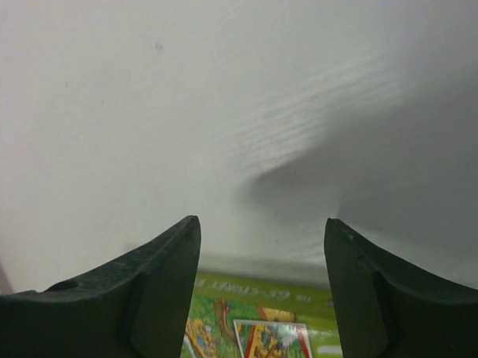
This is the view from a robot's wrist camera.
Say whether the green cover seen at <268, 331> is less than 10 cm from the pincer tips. Yes.
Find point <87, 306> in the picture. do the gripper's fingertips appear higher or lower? Higher.
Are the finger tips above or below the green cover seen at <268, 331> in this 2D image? Above.
